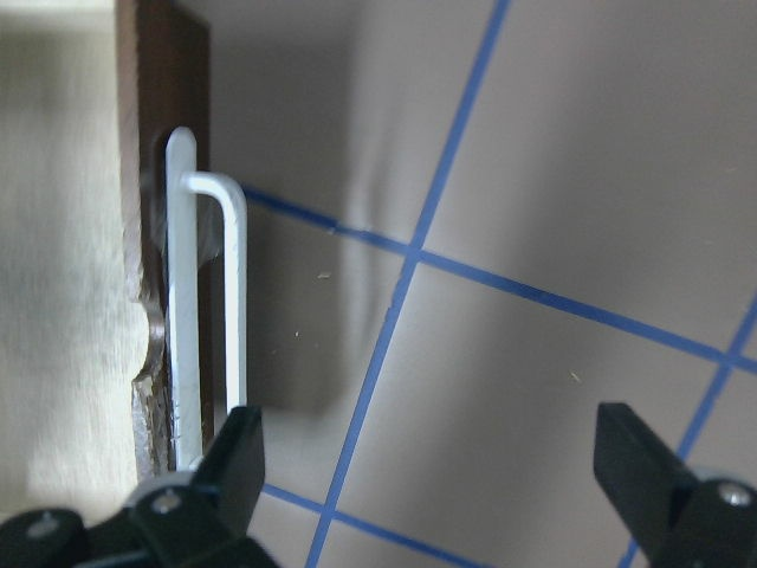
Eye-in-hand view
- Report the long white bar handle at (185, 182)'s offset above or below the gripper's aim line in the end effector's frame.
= 0.062 m up
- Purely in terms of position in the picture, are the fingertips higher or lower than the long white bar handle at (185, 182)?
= Lower
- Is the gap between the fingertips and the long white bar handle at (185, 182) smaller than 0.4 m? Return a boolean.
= True
